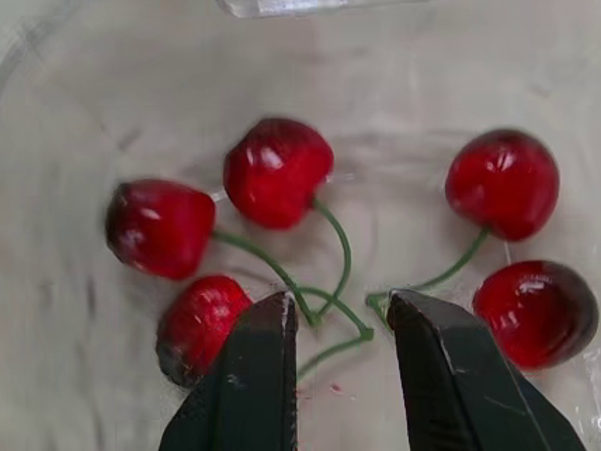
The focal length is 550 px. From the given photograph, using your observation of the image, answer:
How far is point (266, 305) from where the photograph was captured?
0.091 m

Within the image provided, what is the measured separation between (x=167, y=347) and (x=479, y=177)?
0.099m

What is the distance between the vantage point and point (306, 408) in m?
0.162

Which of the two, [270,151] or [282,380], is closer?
[282,380]

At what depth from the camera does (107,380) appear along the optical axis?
0.163 meters

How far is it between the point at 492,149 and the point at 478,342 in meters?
0.093

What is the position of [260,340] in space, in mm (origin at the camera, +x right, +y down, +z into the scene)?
(-6, 16, 76)

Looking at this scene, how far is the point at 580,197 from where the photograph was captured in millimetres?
176

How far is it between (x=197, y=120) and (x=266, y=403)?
13.4cm

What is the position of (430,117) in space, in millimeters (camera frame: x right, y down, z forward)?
(42, -35, 182)

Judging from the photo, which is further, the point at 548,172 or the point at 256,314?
the point at 548,172

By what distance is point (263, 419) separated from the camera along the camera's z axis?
0.201 feet

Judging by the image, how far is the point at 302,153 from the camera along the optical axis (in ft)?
0.520

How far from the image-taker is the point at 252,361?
0.071m

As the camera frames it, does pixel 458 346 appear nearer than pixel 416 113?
Yes

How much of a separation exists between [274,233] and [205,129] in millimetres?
41

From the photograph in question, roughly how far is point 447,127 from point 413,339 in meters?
0.114

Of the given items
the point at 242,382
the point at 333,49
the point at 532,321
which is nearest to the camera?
the point at 242,382

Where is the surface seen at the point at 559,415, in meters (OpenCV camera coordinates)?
(0.031, 0.023, 0.064)

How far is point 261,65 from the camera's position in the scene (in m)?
0.186

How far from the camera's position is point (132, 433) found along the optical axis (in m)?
0.160

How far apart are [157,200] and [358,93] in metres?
0.076

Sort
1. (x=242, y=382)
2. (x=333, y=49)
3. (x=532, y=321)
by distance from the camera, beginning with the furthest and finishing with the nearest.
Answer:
(x=333, y=49) > (x=532, y=321) > (x=242, y=382)
